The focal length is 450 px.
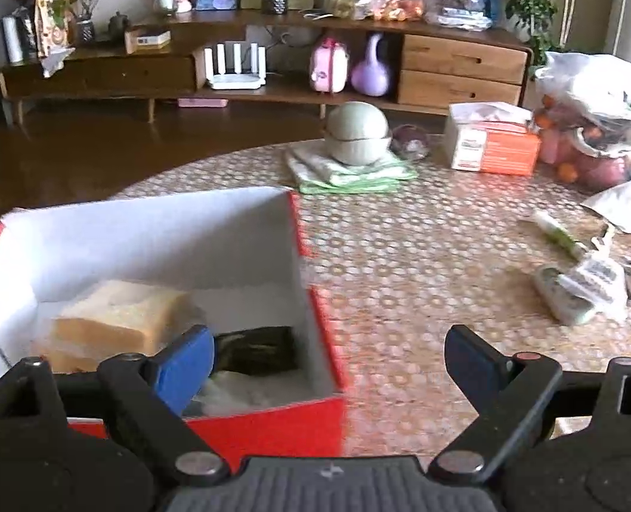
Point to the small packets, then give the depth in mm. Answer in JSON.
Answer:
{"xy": [581, 284], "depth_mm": 390}

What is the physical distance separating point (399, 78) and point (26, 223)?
156.7 cm

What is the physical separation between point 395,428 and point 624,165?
22.53 inches

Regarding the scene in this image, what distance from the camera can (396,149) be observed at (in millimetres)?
665

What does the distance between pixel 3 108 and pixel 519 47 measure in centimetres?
254.9

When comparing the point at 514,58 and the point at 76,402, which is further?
the point at 514,58

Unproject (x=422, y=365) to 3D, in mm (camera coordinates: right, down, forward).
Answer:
(92, 96, 374)

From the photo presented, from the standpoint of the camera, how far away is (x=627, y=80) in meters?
0.524

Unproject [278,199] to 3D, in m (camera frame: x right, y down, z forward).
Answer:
(-0.032, -0.049, 0.384)

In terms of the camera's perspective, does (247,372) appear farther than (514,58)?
No

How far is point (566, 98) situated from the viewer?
54.4 cm

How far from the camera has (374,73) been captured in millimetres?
1672

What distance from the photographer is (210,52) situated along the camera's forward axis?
178.2 centimetres

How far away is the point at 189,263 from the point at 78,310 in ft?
0.408

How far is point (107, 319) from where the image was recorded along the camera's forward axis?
303 mm

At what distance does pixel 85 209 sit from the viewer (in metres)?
0.359

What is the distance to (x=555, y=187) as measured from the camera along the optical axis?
616 millimetres

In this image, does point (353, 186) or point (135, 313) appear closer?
point (135, 313)
